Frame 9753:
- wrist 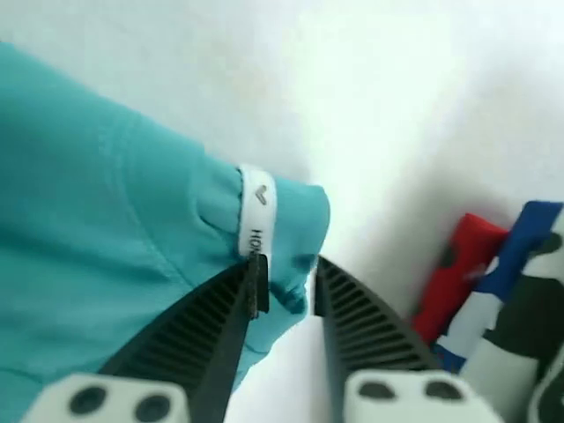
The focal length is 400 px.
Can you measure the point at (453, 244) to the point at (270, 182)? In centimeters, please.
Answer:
about 6.3cm
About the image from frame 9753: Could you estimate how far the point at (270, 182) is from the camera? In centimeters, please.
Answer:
about 12.0cm
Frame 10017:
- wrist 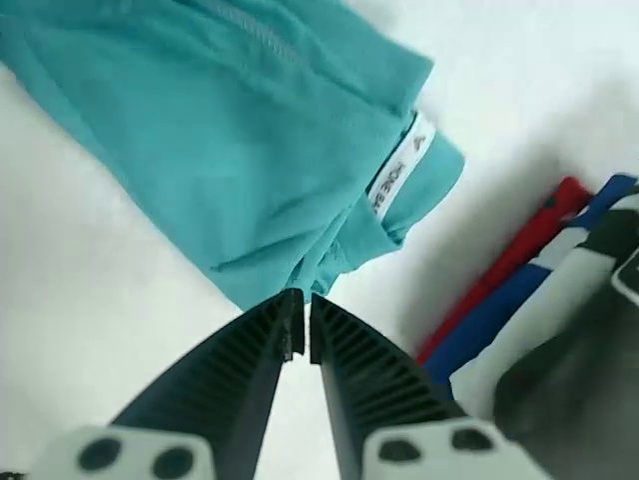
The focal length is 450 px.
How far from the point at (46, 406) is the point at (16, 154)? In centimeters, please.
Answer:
about 11.8cm
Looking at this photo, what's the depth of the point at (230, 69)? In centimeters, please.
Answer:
about 18.0cm
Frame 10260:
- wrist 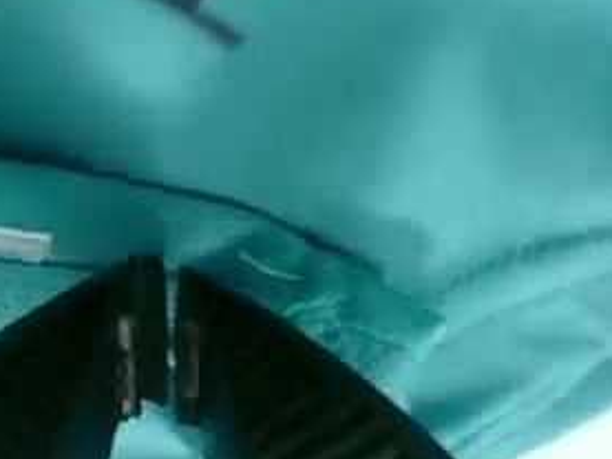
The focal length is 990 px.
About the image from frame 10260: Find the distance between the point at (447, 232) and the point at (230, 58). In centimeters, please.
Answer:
about 3.9cm
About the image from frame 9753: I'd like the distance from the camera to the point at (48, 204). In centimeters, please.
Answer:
about 11.6cm
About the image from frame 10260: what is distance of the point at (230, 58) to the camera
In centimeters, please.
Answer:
about 13.0cm
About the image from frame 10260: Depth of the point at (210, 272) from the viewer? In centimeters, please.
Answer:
about 14.4cm
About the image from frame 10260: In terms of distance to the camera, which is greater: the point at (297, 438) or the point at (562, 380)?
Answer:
the point at (562, 380)
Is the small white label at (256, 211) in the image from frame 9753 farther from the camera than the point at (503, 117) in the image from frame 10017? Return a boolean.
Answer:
false
